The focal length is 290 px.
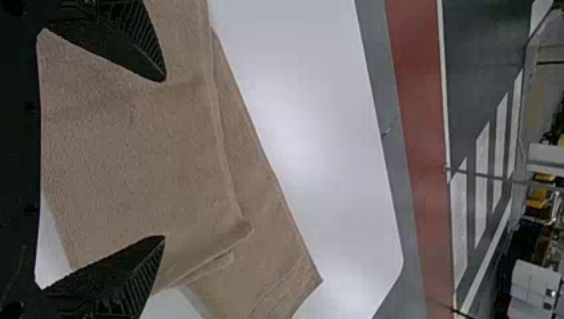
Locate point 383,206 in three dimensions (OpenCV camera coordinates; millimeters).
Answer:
(228, 109, 646)

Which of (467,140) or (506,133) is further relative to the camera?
(506,133)

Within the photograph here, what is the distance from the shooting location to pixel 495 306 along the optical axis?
649.7cm

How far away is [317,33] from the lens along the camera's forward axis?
1.364 ft

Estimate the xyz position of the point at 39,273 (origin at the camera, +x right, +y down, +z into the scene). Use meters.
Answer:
(-0.208, 0.098, 0.244)

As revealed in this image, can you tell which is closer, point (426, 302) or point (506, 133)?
point (426, 302)

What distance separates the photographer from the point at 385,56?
2.054 m

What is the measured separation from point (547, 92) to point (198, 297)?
28.566 ft

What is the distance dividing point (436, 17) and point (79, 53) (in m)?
2.946

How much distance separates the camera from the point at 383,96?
2.133 meters

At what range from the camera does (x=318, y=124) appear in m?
0.451

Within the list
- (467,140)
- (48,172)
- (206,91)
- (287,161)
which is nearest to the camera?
(48,172)

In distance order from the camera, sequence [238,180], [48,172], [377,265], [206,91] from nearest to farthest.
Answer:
1. [48,172]
2. [206,91]
3. [238,180]
4. [377,265]

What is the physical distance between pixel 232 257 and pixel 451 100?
127.13 inches

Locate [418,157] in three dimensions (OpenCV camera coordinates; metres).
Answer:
(1.276, -0.007, 2.689)

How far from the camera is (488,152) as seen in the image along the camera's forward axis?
13.713 feet

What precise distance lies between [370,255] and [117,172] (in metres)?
0.560

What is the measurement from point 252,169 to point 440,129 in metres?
3.064

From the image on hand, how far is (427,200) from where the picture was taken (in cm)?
303.0

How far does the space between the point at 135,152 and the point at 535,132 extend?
26.842 feet

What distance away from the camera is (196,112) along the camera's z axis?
0.296 meters

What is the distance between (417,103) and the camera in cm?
249.2

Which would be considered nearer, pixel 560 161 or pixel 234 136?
pixel 234 136
